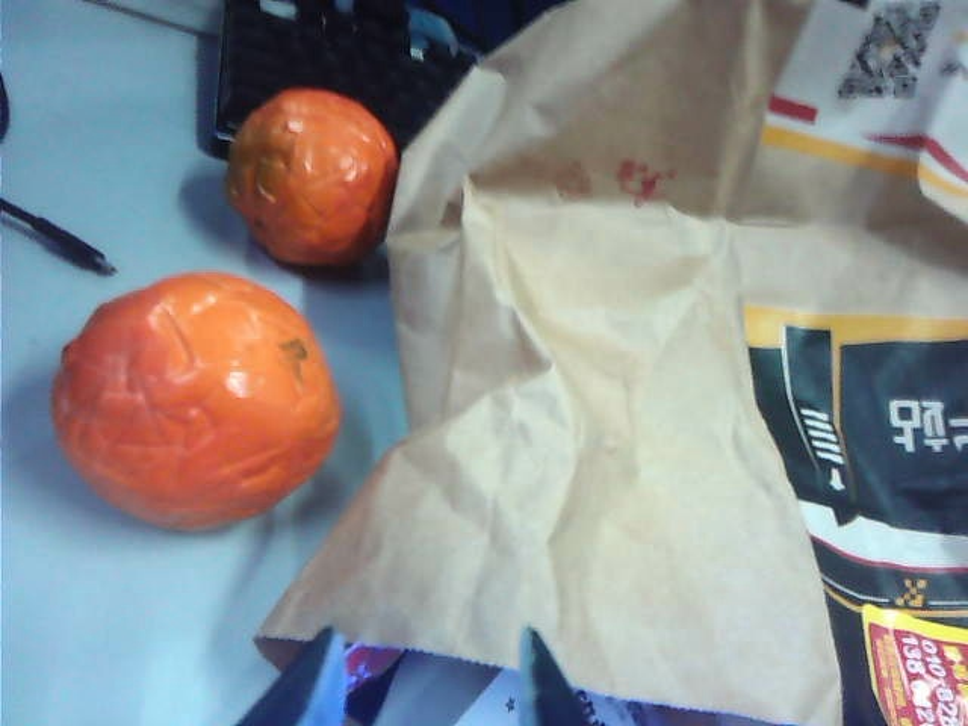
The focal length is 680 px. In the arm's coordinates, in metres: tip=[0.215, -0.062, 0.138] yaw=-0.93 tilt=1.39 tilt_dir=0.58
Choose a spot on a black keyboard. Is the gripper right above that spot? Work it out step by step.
Black keyboard: pixel (303, 55)
Where the gripper would land: below the picture
Offset right in the picture ~ -0.090 m
Offset up in the picture ~ 0.361 m
Picture right, in the arm's axes = (cos(yaw), sin(yaw)) = (cos(-0.93), sin(-0.93)) = (0.598, -0.802)
Picture up, in the arm's axes = (-sin(yaw), cos(yaw)) = (0.802, 0.598)
Move = offset right * picture right + offset up * picture up = -0.090 * (0.598, -0.802) + 0.361 * (0.802, 0.598) = (0.236, 0.288) m
Target = tip + move = (0.215, -0.062) + (0.236, 0.288) = (0.451, 0.226) m
Distance to move = sqrt(0.236**2 + 0.288**2) = 0.372 m
Lined up (within 0.02 m)? 0.372 >= 0.02, so no
